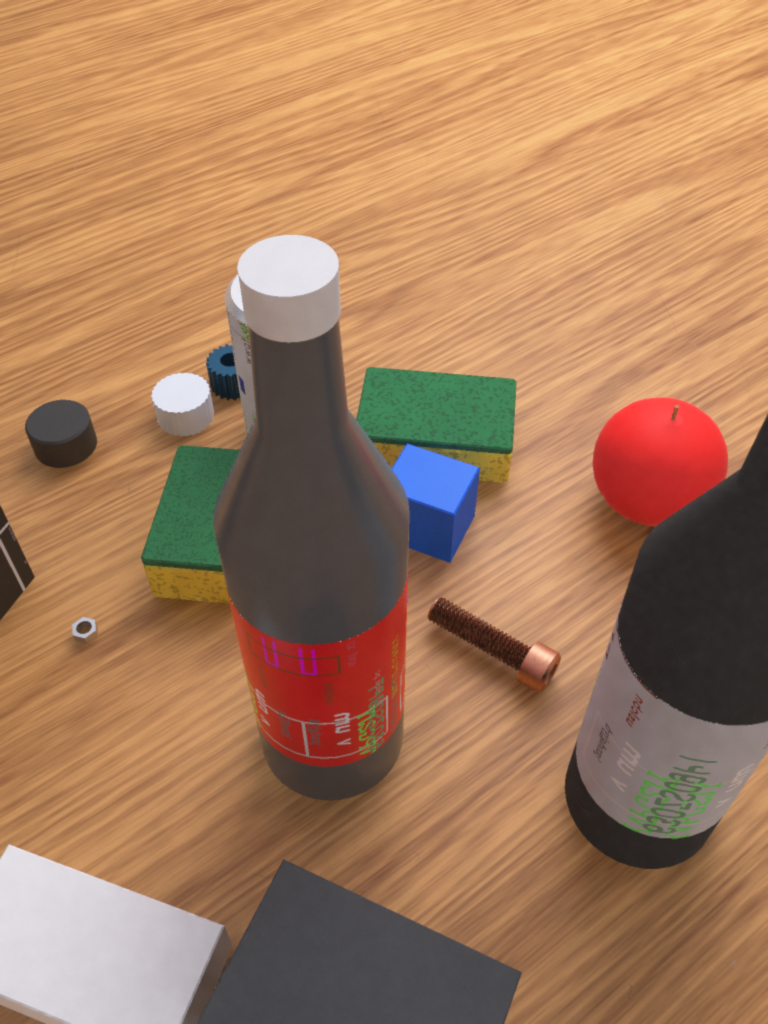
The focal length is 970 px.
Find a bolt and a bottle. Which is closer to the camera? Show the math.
Bolt: pixel (498, 644), depth ≈ 53.3 cm
Bottle: pixel (313, 540), depth ≈ 34.3 cm
Depths: 34.3 < 53.3
Closer to the camera: bottle
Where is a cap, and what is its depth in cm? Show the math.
Position in the image: (183, 404)
Edge pixels: (177, 374), (188, 434)
Size in pixels = √((188 - 177)² + (434 - 374)²) = 61 px
Real size ≈ 4.3 cm
Depth = focal length × real size / size in pixels = 970 × 4.3 / 61 = 68.4 cm
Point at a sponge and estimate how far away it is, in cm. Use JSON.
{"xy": [441, 416], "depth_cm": 62.4}
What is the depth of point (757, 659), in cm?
32.7
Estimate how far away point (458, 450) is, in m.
0.614
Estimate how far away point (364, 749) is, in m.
0.462
